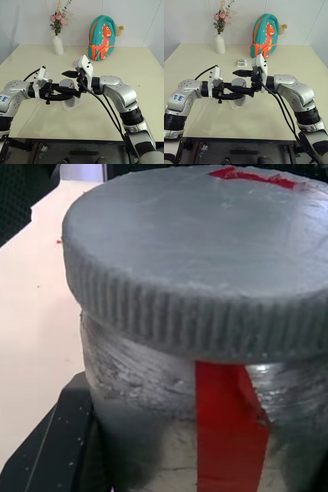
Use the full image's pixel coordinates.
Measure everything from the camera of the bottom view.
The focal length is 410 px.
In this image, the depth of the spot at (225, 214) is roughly 6.4 cm.
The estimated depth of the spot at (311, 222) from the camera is 6.3 cm.
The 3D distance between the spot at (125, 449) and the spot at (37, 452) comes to 1.4 cm.
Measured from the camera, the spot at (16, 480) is 6.1 cm away.
